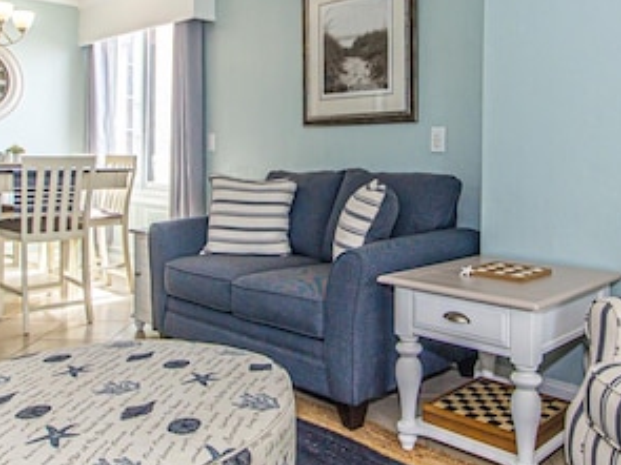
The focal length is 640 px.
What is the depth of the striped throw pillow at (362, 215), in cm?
273.2
